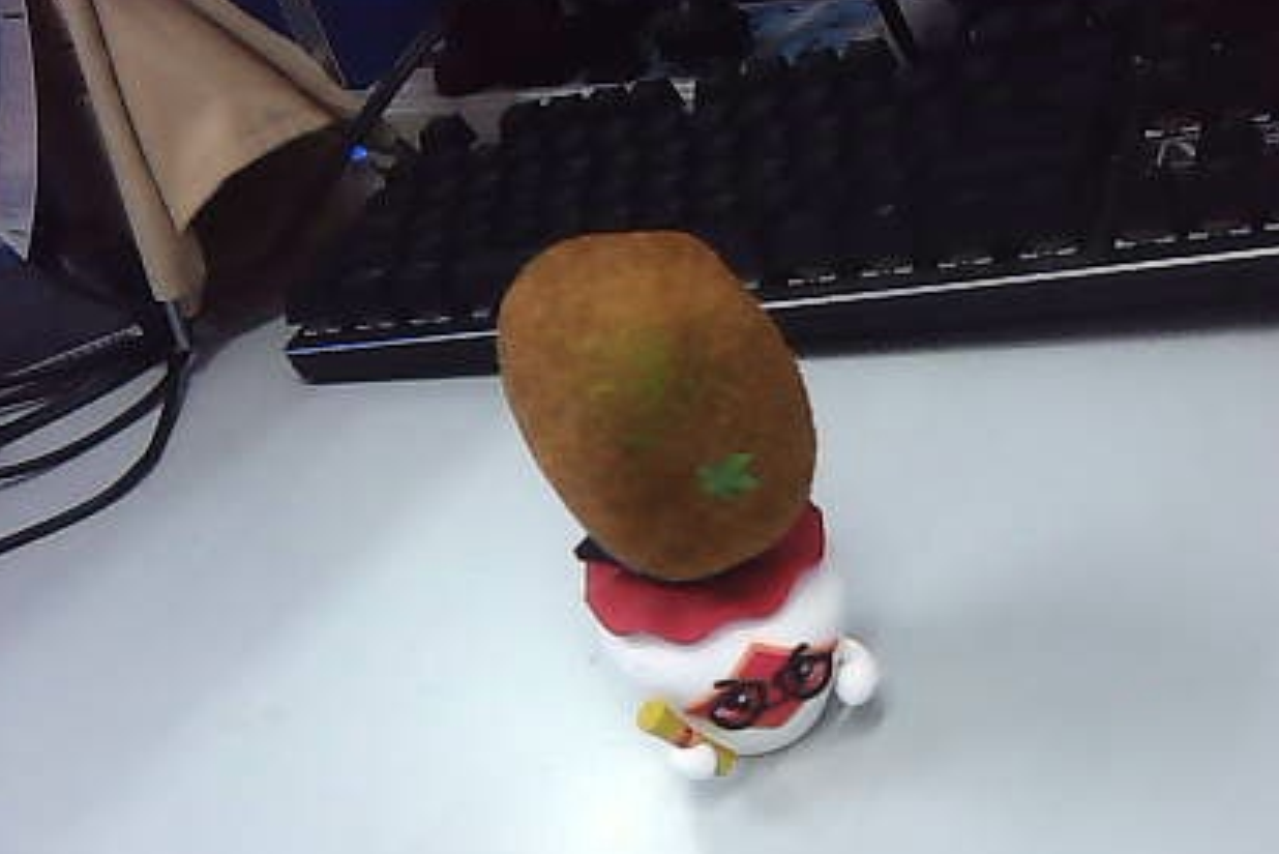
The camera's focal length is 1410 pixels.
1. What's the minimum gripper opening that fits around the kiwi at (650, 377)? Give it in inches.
It's about 2 in across.
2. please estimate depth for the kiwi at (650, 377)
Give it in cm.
Roughly 24 cm from the viewpoint.
